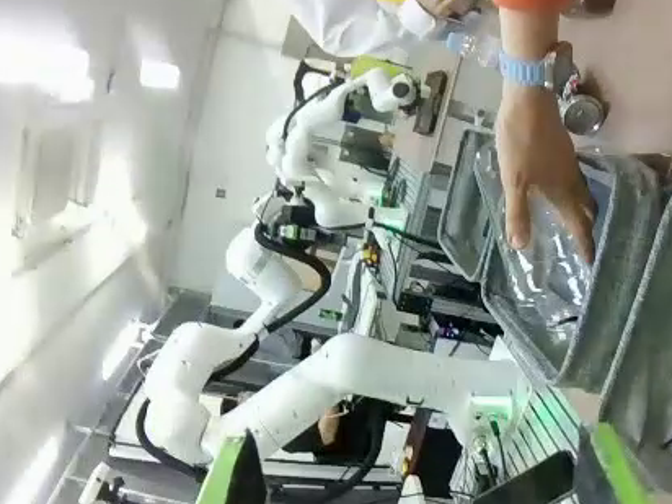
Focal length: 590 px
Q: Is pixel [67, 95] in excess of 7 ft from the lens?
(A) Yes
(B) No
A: A
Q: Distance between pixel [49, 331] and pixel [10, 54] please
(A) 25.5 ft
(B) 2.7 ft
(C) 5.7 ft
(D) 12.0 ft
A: C
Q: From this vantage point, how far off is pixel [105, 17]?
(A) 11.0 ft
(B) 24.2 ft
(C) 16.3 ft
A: A
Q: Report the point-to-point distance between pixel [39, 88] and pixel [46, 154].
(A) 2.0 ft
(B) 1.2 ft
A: B
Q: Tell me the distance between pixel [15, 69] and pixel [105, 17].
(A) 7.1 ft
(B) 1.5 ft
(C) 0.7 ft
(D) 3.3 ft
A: D
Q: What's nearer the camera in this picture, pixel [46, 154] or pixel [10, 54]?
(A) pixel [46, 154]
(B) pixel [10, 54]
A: B
